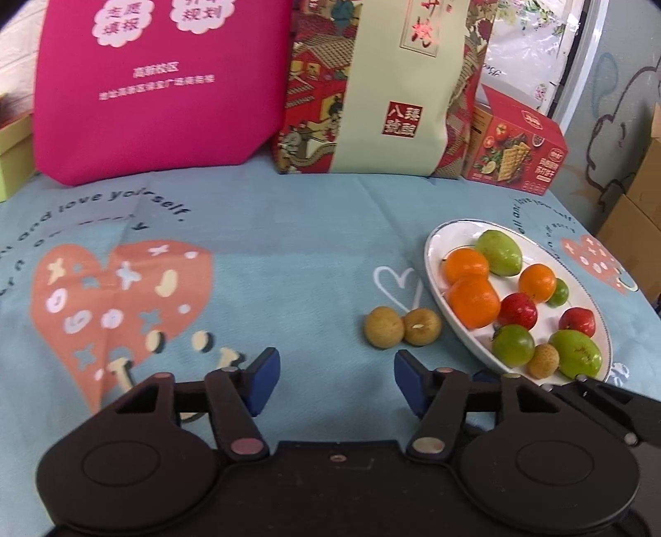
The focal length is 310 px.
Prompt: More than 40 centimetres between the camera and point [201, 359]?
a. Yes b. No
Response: b.

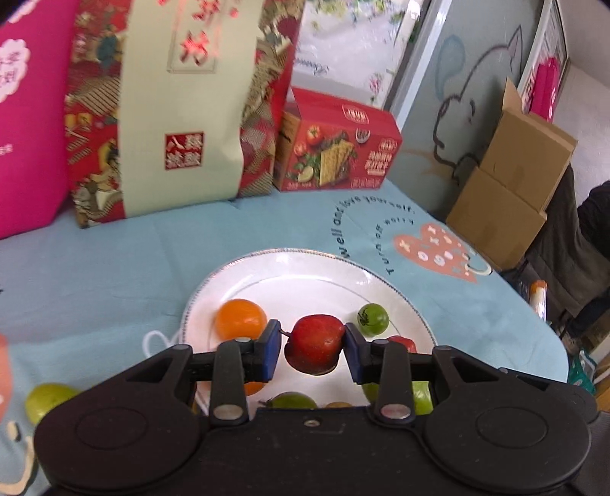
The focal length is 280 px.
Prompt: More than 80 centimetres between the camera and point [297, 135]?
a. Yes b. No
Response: b.

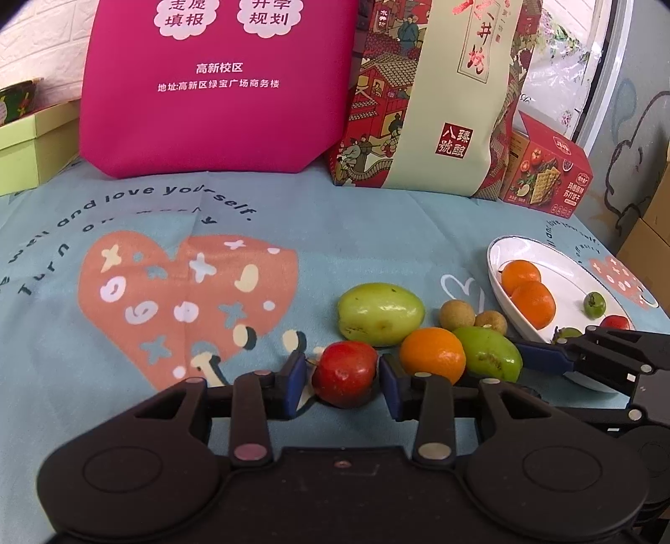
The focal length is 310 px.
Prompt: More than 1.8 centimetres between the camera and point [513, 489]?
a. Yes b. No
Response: a.

